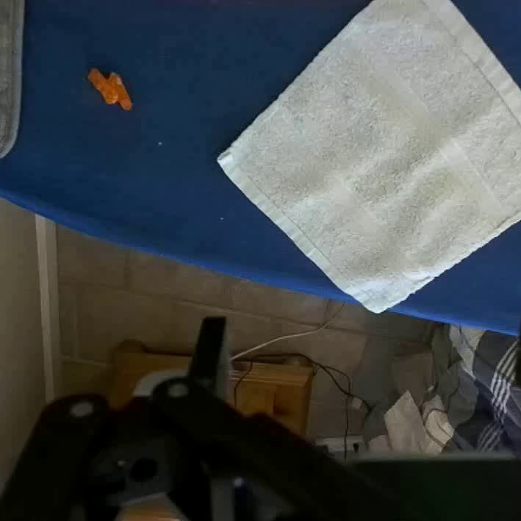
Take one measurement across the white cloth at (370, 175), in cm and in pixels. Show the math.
Real size ≈ 23.1 cm
Edge pixels: (292, 239), (503, 68)
Size in pixels = sqrt((503 - 292)^2 + (239 - 68)^2) = 272 px
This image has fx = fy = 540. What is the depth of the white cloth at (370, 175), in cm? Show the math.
Depth = focal length * real size / size in pixels = 540 * 23.1 / 272 = 45.9 cm
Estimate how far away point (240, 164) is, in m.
0.48
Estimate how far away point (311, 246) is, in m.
0.52
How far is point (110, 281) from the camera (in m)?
1.63
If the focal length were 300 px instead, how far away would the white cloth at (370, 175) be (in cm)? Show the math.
Depth = focal length * real size / size in pixels = 300 * 23.1 / 272 = 25.5 cm
